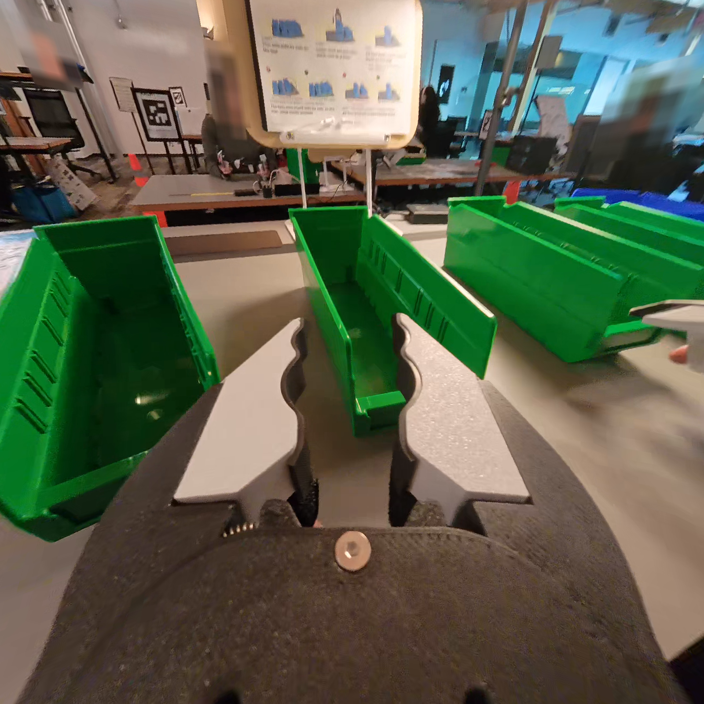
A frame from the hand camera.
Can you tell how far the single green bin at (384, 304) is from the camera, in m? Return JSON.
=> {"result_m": 0.353}
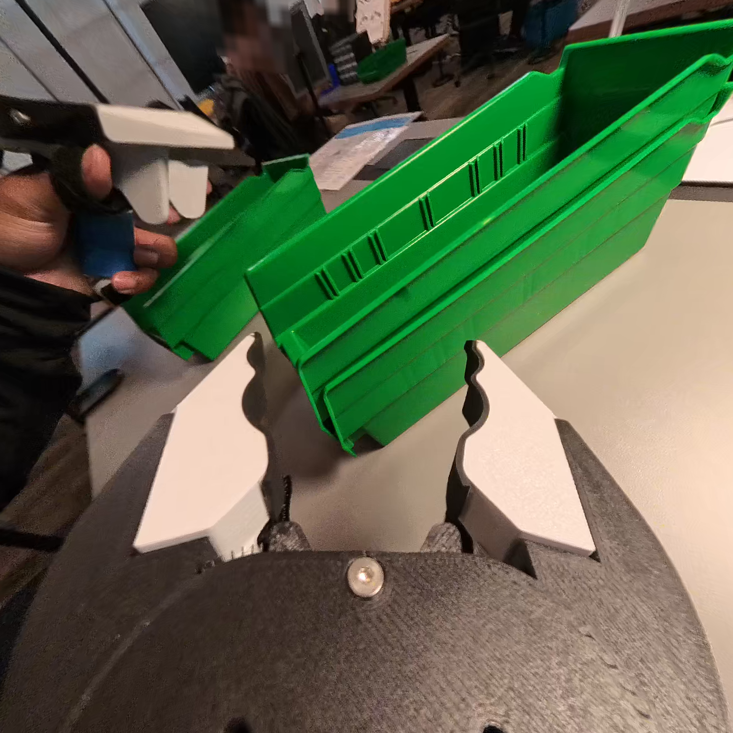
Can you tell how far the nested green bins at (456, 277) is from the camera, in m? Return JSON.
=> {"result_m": 0.159}
